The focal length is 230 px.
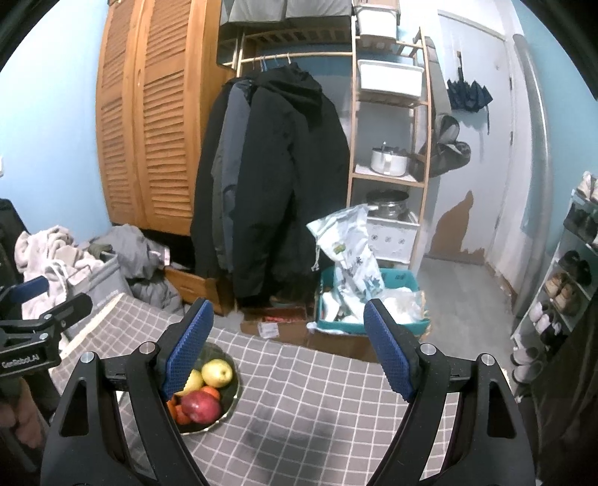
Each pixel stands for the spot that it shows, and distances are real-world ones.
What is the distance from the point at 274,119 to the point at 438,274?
148.3 cm

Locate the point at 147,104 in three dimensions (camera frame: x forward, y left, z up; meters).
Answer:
(0.689, 0.583, 0.562)

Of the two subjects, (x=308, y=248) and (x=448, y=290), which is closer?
(x=308, y=248)

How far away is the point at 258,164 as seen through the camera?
2.071 ft

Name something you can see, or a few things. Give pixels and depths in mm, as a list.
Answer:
- fruit bowl (228, 402): 353 mm

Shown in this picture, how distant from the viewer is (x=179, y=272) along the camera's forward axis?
1.027 metres

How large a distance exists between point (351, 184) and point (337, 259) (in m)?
0.315

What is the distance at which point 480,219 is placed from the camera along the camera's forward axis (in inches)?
52.52

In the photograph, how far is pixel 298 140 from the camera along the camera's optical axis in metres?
0.656

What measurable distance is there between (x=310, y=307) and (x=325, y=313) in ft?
0.840

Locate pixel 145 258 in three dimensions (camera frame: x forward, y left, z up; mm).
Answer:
(864, 622, -70)

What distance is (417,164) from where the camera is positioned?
2.678 feet

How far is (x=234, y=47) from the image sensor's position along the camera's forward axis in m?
0.724

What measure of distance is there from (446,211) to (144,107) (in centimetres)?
193.3

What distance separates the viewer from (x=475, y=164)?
118.8cm

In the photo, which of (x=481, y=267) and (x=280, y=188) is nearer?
(x=280, y=188)

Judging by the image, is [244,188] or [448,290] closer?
[244,188]

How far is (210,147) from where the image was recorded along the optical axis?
2.251 feet
